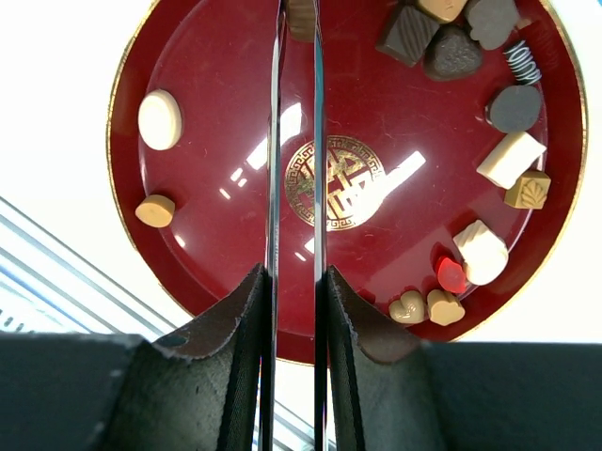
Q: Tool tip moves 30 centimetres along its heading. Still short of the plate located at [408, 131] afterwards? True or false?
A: False
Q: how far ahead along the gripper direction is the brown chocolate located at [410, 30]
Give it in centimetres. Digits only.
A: 12.9
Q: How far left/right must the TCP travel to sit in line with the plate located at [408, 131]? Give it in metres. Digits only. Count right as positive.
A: 0.071
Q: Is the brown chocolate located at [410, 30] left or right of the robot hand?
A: right
